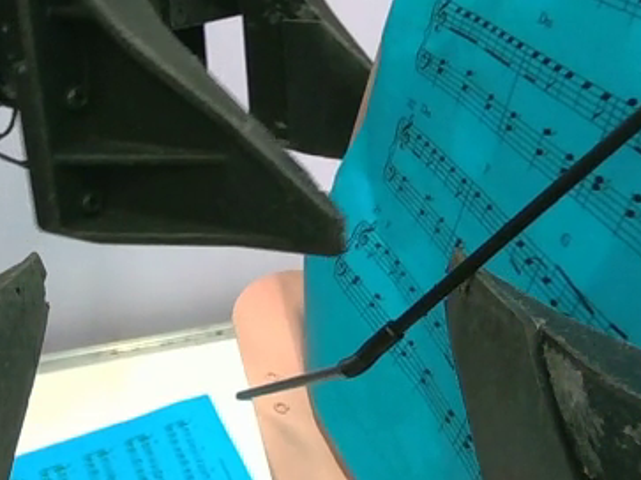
the spot at 120,205 depth from viewpoint	19.6 cm
sensor-to-spot at 454,156 distance	18.8 cm
sensor-to-spot at 218,341 distance	81.5 cm
3D dist the spot at 315,117 to the spot at 530,27	10.3 cm
